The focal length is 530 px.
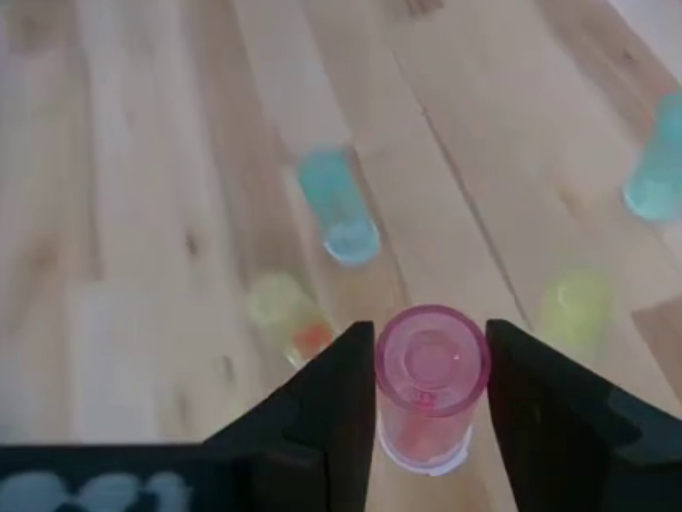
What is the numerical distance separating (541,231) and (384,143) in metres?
0.10

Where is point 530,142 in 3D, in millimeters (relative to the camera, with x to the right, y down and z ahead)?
(101, -61, 273)

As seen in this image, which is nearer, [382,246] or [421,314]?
[421,314]

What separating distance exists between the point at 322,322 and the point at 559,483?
0.607ft

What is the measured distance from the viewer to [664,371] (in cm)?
20.8

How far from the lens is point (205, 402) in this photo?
25.2 cm

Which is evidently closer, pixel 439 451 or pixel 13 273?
pixel 439 451

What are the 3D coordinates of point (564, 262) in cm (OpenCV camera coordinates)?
(10.5, 0.3, 23.9)

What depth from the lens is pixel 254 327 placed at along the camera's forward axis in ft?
0.86

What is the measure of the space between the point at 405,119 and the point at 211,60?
5.73 inches

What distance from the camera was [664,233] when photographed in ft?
0.77

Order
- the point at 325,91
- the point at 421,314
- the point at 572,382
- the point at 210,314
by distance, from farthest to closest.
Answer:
the point at 325,91 > the point at 210,314 > the point at 421,314 > the point at 572,382

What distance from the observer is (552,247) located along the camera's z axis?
0.800 feet

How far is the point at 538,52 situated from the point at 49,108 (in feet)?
1.06

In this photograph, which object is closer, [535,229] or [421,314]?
[421,314]

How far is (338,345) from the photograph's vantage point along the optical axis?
93 mm

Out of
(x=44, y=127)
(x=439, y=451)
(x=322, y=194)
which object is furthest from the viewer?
(x=44, y=127)

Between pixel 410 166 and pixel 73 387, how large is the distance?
204 millimetres

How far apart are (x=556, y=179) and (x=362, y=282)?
0.11 m

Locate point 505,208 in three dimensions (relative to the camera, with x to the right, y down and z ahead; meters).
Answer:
(0.083, -0.024, 0.259)

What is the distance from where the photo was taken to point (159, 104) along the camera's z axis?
350 mm

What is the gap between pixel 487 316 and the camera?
0.24 metres

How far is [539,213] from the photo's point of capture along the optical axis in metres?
0.25
